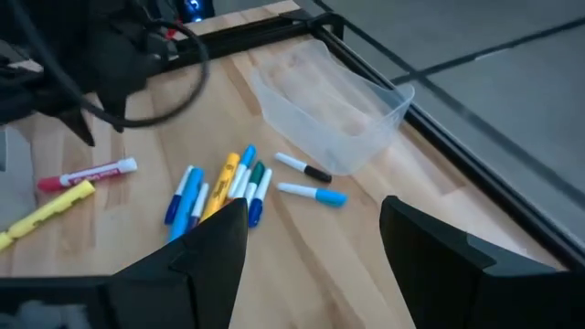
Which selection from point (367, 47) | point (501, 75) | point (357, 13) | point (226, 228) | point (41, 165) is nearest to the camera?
point (226, 228)

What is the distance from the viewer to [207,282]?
0.217 ft

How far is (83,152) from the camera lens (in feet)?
1.438

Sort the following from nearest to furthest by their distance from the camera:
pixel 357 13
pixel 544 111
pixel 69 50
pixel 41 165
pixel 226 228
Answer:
pixel 226 228 < pixel 69 50 < pixel 41 165 < pixel 544 111 < pixel 357 13

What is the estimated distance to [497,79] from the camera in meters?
1.907

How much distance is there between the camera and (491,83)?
1.883 metres

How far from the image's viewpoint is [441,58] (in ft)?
6.816

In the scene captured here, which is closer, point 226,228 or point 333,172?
point 226,228

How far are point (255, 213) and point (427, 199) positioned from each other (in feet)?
0.685

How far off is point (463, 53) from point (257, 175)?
90.06 inches

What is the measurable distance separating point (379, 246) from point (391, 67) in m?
1.964

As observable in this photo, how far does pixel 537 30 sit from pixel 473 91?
1050 mm

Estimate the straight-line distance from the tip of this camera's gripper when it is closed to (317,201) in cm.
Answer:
26.1

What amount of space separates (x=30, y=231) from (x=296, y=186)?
324 millimetres

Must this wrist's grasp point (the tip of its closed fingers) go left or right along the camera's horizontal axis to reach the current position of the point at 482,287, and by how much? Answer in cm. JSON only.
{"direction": "right", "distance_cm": 2.8}

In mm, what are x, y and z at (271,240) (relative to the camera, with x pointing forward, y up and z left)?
(337, -87, 21)

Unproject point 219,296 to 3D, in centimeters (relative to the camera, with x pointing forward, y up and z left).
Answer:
(7.5, -3.3, 1.8)

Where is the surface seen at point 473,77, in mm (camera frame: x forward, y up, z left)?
(1933, 565, -1198)

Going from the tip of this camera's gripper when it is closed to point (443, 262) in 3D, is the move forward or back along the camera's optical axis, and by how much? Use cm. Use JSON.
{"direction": "back", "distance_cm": 3.8}

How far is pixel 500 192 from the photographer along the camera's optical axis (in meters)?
0.345

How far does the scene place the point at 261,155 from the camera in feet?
1.377

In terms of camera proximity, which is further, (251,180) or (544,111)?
(544,111)

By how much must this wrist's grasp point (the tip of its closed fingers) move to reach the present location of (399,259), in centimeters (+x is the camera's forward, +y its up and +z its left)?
(-1.7, -1.1, -2.3)

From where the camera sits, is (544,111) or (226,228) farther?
(544,111)

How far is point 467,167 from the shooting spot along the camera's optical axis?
0.379 meters

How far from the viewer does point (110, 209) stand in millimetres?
372

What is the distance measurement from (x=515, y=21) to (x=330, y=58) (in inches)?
105.10
